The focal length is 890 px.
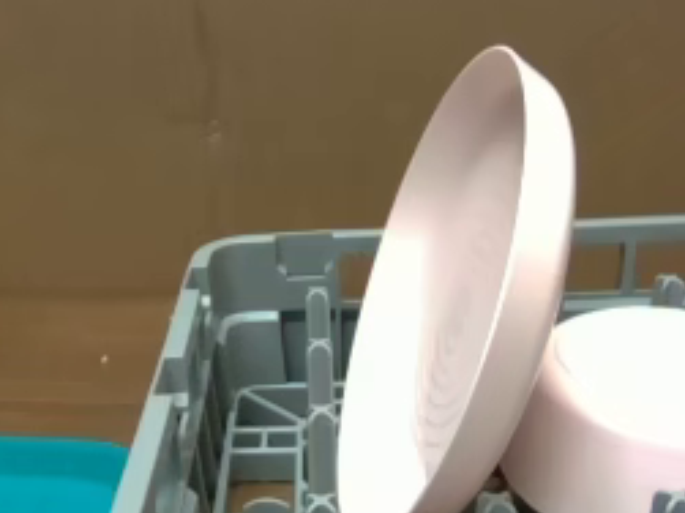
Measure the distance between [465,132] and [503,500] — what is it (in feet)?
0.53

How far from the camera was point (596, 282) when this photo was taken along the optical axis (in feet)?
1.62

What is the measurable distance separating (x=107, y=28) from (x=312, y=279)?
9.37 inches

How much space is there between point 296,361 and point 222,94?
0.665 feet

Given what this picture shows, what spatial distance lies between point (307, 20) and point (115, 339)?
0.24m

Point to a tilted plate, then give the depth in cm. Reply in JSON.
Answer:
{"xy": [465, 304], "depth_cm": 35.3}

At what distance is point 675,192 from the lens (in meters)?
0.57

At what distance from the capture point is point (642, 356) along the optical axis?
34.0 centimetres

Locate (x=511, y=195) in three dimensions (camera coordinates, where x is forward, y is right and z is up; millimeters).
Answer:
(339, 61, 22)

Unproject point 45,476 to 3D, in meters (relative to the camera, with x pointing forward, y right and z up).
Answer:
(0.423, -0.149, -0.110)

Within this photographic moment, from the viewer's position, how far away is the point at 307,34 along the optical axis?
558 mm

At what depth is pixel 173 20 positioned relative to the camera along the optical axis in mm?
562

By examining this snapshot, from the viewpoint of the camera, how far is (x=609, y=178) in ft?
1.89

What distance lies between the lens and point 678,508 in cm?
26.4

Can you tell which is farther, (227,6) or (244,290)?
(227,6)

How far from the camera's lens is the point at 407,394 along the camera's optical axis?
0.36 meters

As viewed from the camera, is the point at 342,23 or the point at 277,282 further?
the point at 342,23

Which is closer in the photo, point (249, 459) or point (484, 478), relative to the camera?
point (484, 478)
